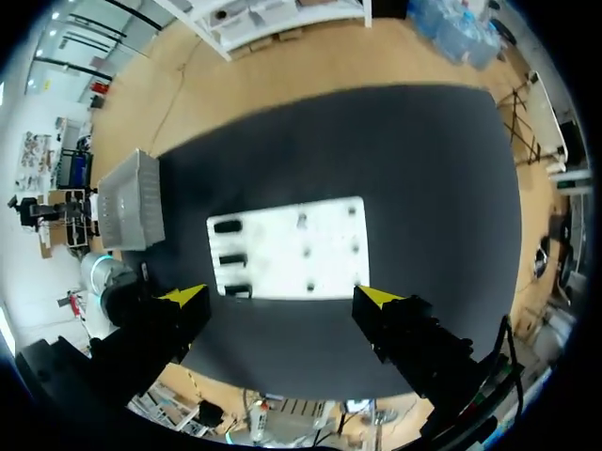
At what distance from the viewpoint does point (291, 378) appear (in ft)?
1.17

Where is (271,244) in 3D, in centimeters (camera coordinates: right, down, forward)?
(-3.1, 4.5, 34.6)

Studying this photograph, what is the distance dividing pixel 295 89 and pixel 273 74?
9.25 inches

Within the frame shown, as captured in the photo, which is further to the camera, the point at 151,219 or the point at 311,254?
the point at 151,219

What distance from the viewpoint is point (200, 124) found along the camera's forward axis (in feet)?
4.30

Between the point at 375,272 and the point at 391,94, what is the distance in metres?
0.32

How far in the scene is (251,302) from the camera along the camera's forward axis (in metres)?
0.37

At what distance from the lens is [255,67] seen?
1.15m

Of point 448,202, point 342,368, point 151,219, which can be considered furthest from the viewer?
point 151,219

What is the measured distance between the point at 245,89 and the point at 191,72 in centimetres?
78.1

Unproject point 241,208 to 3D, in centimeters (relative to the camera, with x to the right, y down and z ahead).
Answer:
(-9.0, -2.1, 36.8)

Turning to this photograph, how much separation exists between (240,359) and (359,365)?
284 millimetres

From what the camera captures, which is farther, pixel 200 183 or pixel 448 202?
pixel 200 183

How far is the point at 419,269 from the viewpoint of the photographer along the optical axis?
277mm

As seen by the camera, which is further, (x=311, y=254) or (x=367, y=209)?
(x=311, y=254)

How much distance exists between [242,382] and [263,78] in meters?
1.62

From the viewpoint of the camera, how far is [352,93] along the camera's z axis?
29.3 cm

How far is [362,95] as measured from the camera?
28.8 cm

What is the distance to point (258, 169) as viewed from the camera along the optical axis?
1.161 ft

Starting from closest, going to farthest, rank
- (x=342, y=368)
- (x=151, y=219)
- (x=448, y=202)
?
1. (x=448, y=202)
2. (x=342, y=368)
3. (x=151, y=219)

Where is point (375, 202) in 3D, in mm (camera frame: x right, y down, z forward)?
(139, -27, 297)

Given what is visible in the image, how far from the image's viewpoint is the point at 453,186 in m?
0.25

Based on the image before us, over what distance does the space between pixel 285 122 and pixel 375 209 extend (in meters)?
0.22
